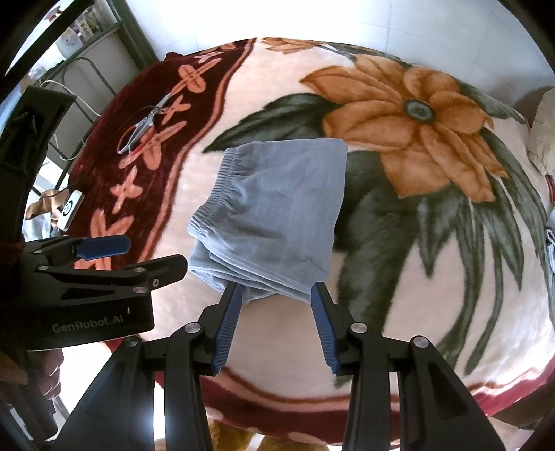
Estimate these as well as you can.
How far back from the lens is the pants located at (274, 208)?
0.241 m
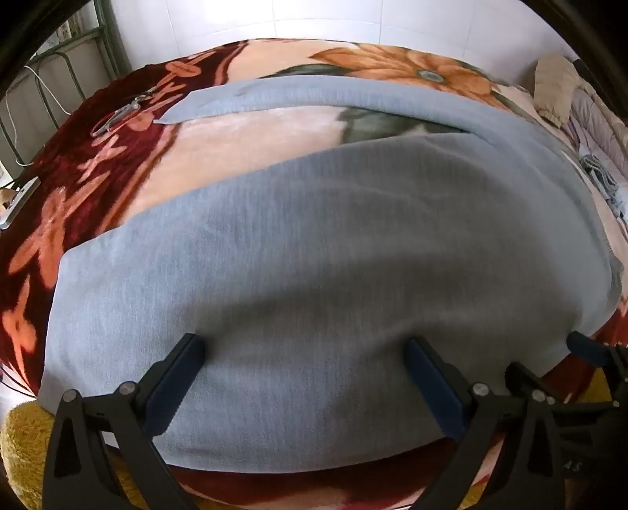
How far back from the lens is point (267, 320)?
0.104 m
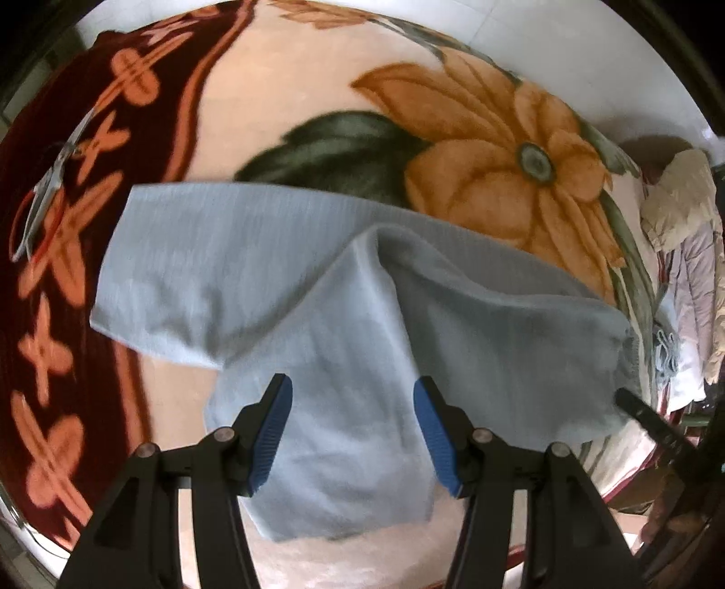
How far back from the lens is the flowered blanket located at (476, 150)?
0.270 m
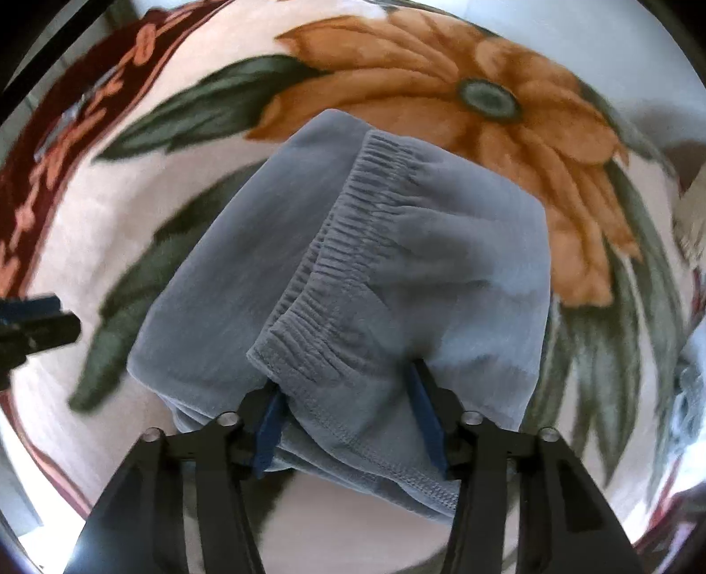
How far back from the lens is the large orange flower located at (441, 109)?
0.217 m
